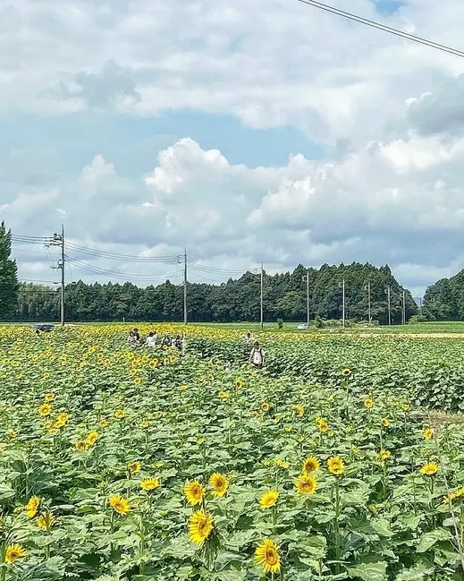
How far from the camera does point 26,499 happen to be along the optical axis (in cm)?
625

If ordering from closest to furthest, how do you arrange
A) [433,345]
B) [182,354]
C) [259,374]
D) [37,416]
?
[37,416], [259,374], [182,354], [433,345]

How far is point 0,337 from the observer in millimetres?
36068

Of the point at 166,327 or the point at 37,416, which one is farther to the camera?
the point at 166,327

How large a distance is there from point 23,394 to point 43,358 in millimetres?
6009

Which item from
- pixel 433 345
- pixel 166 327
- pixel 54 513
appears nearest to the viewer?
pixel 54 513

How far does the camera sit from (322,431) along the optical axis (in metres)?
6.62

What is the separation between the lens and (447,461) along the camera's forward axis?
5889 mm

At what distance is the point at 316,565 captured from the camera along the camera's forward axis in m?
4.28

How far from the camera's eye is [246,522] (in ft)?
16.2

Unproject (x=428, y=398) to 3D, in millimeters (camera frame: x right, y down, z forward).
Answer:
(5166, 2854, 23090)

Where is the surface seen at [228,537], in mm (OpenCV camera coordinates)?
(-7, 1222, 4508)

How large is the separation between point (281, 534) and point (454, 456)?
1.82 metres

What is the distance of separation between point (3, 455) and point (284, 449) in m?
1.99

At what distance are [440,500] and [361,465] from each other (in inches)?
26.1

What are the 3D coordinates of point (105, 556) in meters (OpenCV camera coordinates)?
(-0.65, 1.41, 4.91)

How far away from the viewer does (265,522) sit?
4.64 m

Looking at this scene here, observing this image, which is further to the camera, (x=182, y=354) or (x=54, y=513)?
(x=182, y=354)

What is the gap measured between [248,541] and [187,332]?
48.3m

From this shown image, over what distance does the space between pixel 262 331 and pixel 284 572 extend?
205 feet

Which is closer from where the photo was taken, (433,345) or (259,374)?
(259,374)

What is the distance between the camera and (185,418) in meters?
8.11

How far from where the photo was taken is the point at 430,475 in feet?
17.7
